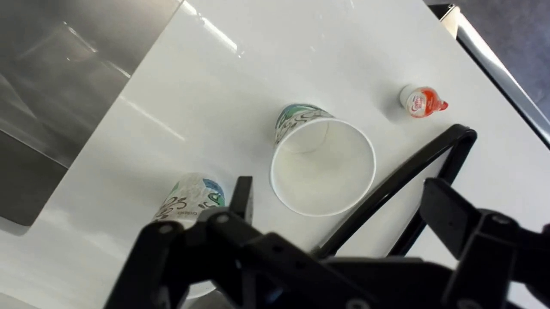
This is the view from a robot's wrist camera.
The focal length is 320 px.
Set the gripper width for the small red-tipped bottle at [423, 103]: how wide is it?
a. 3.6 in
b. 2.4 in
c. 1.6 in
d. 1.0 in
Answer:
c. 1.6 in
